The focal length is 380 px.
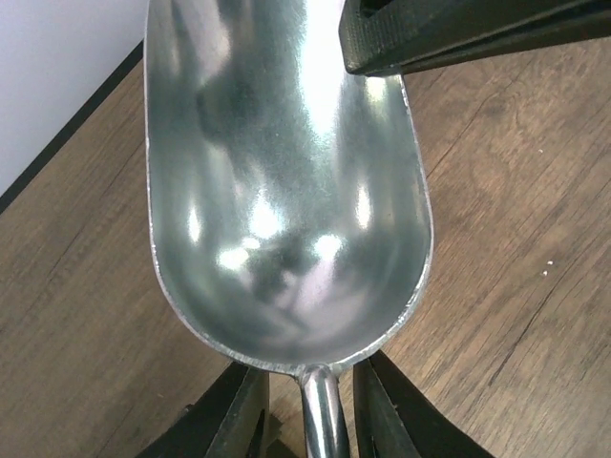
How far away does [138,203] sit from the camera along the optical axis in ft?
1.044

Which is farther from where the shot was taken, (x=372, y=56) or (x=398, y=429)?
(x=372, y=56)

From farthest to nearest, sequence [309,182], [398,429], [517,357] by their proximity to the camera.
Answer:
[517,357] → [309,182] → [398,429]

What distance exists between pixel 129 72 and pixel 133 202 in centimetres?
13.7

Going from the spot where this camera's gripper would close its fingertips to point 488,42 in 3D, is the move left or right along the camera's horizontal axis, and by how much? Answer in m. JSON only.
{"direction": "right", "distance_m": 0.033}

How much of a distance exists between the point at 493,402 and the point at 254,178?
21.7 centimetres

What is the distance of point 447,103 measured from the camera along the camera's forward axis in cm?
29.0

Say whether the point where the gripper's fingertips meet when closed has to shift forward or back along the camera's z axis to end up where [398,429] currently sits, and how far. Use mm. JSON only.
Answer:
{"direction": "back", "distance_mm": 38}

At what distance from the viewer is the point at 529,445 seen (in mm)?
222

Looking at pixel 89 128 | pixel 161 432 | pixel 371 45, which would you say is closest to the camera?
pixel 371 45

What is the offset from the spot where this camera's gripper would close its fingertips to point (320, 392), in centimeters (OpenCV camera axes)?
(0.1, -0.6, -2.9)

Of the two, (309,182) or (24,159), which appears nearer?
(309,182)

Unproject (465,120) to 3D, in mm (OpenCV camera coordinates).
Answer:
(119, -85, 284)

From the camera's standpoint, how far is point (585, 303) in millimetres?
237

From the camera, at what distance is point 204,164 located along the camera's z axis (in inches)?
4.12

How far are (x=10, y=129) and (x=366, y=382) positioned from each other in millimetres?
406

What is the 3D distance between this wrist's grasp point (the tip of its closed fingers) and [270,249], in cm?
3.4

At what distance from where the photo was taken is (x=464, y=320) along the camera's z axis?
24.7 cm

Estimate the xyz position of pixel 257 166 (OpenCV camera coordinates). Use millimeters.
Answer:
(-15, -19, 107)

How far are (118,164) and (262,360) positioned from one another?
12.51 inches

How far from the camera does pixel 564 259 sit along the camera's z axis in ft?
0.806

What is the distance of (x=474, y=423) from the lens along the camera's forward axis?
9.07 inches

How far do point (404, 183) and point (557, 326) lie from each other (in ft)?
0.700

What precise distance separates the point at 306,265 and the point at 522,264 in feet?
0.674

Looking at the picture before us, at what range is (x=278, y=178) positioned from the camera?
107mm

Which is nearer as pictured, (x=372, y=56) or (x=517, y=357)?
(x=372, y=56)

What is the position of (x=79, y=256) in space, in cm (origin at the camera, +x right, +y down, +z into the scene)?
(-19.4, 2.0, 31.3)
